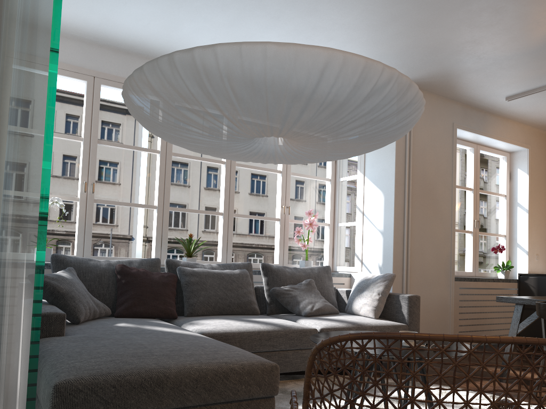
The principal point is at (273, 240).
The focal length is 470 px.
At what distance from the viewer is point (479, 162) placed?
5.90 metres

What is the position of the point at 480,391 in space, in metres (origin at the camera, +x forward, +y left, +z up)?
(0.99, -0.43, -0.32)

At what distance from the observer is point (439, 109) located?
5.18 metres

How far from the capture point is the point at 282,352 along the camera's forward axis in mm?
3346

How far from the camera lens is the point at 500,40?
3.89 m

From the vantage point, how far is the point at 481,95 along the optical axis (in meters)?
5.11

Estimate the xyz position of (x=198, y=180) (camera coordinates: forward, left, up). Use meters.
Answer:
(54.55, 8.61, 6.91)

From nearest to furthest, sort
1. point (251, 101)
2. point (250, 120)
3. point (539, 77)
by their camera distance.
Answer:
point (251, 101), point (250, 120), point (539, 77)

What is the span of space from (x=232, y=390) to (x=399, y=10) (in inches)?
118

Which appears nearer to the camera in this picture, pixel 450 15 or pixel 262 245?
pixel 450 15

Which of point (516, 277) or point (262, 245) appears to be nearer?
point (516, 277)

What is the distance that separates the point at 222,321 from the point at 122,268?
0.87 m

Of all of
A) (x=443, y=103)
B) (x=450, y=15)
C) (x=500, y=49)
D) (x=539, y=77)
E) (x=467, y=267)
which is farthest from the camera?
(x=467, y=267)

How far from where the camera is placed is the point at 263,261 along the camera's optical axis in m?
53.8

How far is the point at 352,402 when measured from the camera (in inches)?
40.8

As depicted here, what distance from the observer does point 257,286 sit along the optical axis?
438 cm

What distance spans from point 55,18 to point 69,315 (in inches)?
109

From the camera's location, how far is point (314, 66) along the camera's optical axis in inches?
67.2

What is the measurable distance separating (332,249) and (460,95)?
2189 millimetres

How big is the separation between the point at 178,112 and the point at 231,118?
235 millimetres

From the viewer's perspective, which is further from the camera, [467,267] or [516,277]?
[467,267]

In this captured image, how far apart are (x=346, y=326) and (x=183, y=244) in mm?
1675

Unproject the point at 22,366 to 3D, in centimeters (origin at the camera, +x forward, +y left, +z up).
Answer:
(54, 29, -14)
